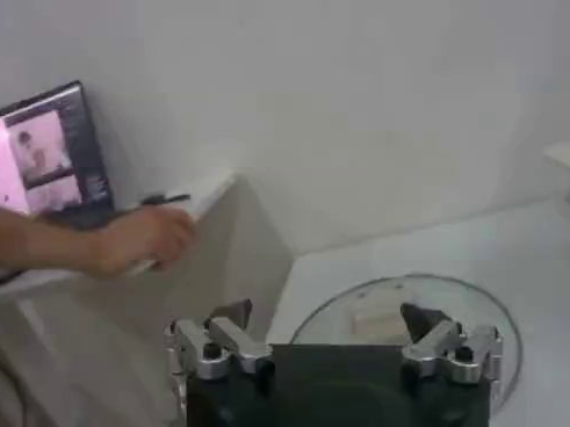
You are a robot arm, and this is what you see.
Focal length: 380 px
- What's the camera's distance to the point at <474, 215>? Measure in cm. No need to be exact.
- ~68 centimeters
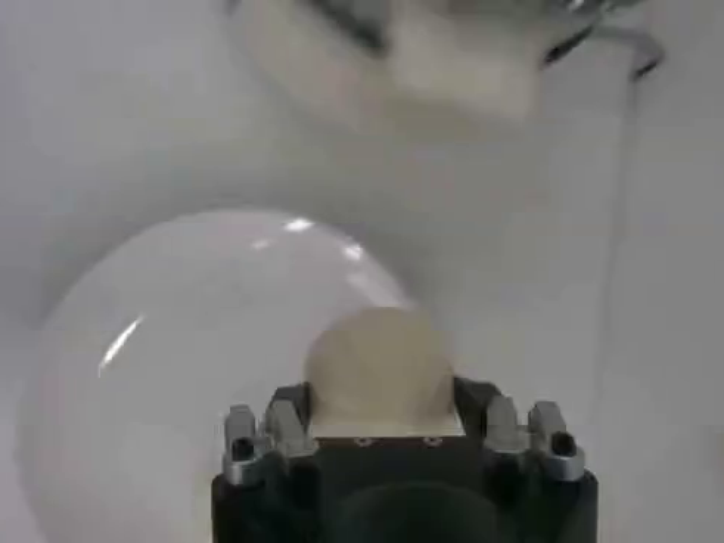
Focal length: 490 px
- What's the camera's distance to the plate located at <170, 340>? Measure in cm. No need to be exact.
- ~38 centimeters
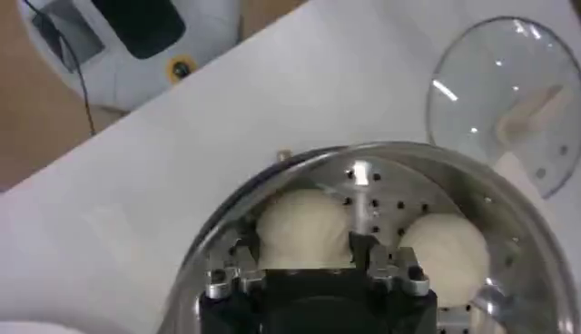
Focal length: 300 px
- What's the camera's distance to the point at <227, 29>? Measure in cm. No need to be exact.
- ~89 centimeters
